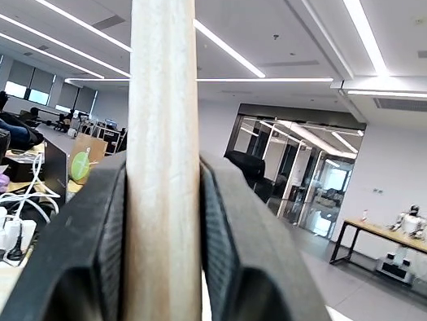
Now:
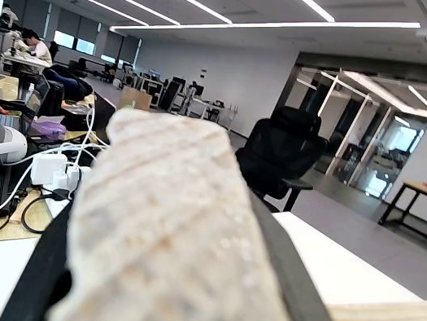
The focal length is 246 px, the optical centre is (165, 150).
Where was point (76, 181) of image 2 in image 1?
[15, 238]
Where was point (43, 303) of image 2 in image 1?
on the gripper
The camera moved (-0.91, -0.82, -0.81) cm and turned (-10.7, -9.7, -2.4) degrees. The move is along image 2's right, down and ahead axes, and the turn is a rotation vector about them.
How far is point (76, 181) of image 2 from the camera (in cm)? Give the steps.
Same point in image 1: (15, 238)
Lens distortion: small
With the camera's turn undone = (15, 238) rotated by (10.7, 9.7, 2.4) degrees = (70, 179)
Parallax in x = 70 - 76 = -6 px, too small to triangulate
Depth by eye ~ 63.5 cm
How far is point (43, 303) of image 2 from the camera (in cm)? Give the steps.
Same point in image 1: it moves with the camera, so can't triangulate
Depth by eye ~ 5.0 cm
